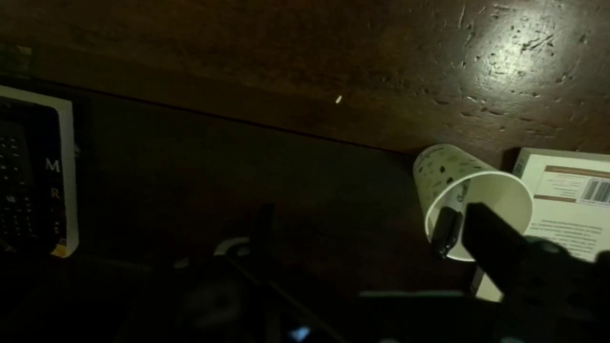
By what amount is the spot at (268, 150) deeper than the capped marker @ (447, 228)? Answer in metres. Roughly is fine. Leave out the unit. 0.09
By what amount is the spot at (294, 144) deeper than the cup @ (431, 174)? Answer in metres. Roughly is fine. Leave out the unit. 0.06
By what amount is the spot at (436, 147) deeper than the spot at (473, 165)? Answer in metres. Roughly is fine. Leave out the unit. 0.07
